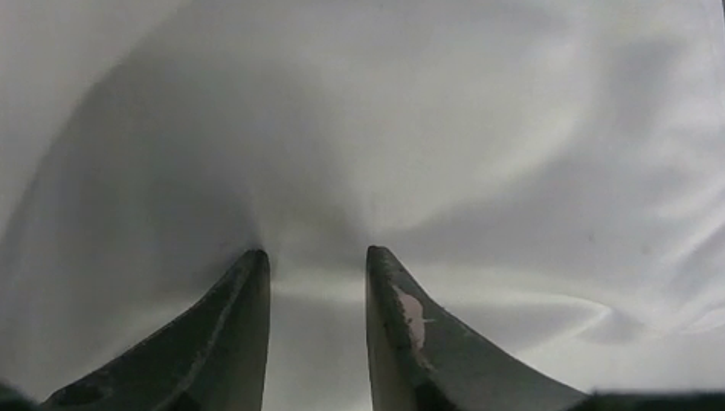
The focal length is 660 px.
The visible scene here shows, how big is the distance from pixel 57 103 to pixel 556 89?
113mm

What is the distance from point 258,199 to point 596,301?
9.8 centimetres

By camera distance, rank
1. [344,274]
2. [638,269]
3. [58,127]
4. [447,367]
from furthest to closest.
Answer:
[638,269] → [344,274] → [58,127] → [447,367]

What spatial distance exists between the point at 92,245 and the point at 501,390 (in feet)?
0.307

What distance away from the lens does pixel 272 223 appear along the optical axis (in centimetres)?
14.9

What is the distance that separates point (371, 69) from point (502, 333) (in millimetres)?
80

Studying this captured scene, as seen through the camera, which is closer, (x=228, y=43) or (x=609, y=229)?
(x=228, y=43)

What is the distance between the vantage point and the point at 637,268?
0.184 m

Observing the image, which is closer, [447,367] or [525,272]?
[447,367]

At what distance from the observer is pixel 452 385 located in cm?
7.6

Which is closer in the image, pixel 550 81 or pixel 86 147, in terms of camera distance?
pixel 86 147

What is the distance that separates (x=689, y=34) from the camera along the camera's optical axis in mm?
170

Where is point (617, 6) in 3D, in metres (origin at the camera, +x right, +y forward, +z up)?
(0.061, 0.161, 0.048)

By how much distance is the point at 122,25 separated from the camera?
12.4 cm

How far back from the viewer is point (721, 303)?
0.202 meters

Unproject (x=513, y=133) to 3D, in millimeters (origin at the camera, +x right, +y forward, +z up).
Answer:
(36, 160, 17)

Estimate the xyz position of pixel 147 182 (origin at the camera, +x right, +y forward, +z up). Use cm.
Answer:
(-4.5, 13.5, 0.5)

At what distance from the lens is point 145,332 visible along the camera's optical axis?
0.144 meters

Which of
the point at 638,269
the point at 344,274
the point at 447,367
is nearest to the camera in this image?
the point at 447,367

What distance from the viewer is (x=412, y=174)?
15.5 centimetres

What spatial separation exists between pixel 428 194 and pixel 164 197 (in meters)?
0.061

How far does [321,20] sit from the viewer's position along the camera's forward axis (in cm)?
13.9

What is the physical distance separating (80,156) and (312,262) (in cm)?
5.7
